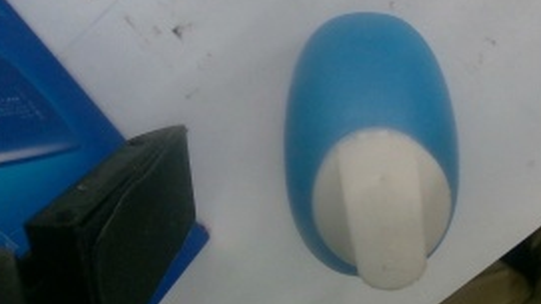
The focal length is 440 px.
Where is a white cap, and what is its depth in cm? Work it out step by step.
Location: (382, 193)
Opposite edges: (328, 152), (432, 249)
Size in the image = √((432 − 328)² + (249 − 152)²) = 142 px
Real size ≈ 3.2 cm
Depth = focal length × real size / size in the image = 440 × 3.2 / 142 = 9.9 cm
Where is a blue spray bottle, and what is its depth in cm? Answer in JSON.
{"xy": [370, 141], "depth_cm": 10.1}
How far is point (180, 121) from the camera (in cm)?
28.9
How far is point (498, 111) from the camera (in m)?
0.288
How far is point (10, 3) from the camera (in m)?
0.281
